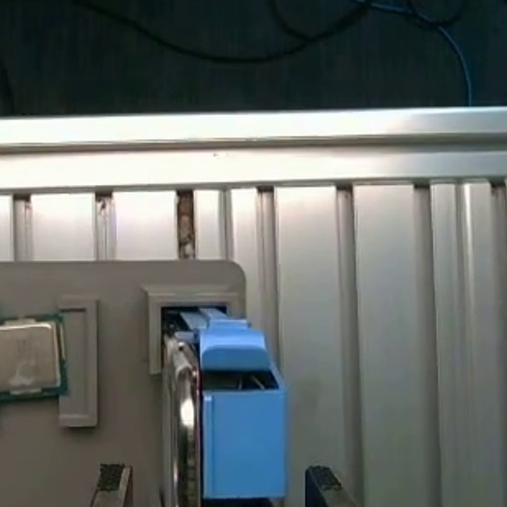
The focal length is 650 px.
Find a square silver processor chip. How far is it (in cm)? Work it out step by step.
Pixel: (22, 348)
Opposite edges: (20, 321), (26, 393)
Size in pixels = √((26 - 20)² + (393 - 321)²) = 72 px
Physical size ≈ 3.3 cm
Distance = focal length × physical size / size in pixels = 650 × 3.3 / 72 = 29.8 cm
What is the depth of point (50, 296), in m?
0.304
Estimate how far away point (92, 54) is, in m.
1.157
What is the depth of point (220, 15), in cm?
117.7
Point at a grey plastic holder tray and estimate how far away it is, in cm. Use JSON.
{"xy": [7, 468], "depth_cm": 30.2}
